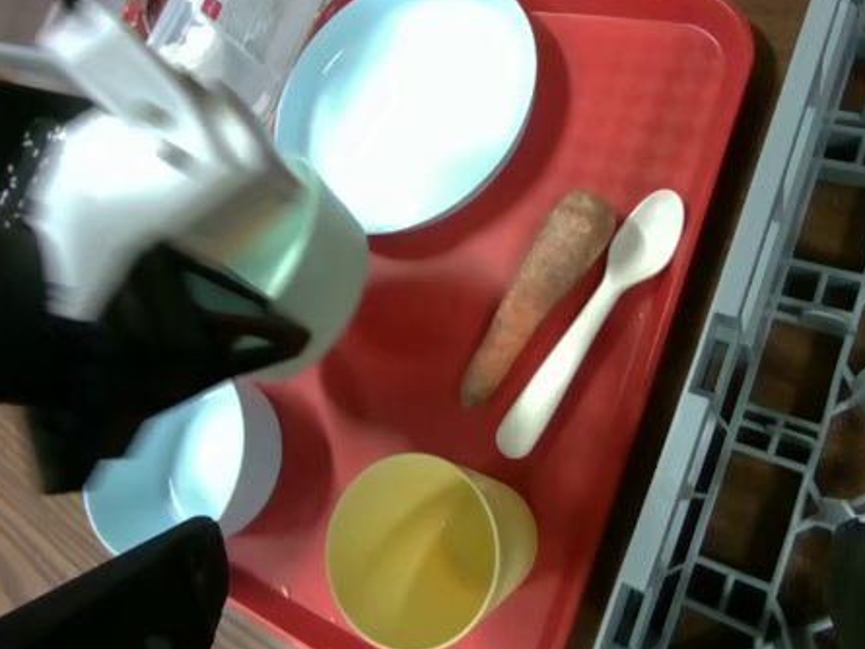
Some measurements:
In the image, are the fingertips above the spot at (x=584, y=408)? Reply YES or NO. NO.
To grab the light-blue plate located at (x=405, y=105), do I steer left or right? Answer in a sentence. To bring the tool in line with the light-blue plate located at (x=405, y=105), nudge it left.
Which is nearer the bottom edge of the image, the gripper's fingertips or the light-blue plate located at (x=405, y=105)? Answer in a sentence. The gripper's fingertips are nearer the bottom of the image than the light-blue plate located at (x=405, y=105).
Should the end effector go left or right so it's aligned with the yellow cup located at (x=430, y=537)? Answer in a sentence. Relative to the end effector, the yellow cup located at (x=430, y=537) falls on the left.
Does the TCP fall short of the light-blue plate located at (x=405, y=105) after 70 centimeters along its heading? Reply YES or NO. NO
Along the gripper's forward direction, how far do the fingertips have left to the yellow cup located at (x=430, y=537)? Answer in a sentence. The approach-axis offset between the TCP and the yellow cup located at (x=430, y=537) is 17.5 centimeters.
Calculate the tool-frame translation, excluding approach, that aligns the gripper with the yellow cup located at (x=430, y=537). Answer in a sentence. It's 5.0 centimeters left and 16.5 centimeters down in the gripper's frame.
